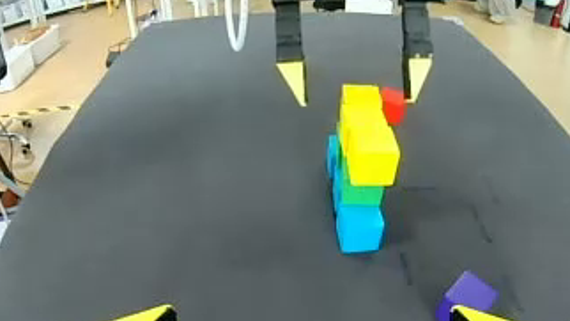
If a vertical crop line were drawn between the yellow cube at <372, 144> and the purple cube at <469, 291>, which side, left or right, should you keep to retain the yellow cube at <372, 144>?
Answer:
left
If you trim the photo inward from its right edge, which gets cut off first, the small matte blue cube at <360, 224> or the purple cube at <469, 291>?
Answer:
the purple cube
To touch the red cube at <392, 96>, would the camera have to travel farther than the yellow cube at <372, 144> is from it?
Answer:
yes
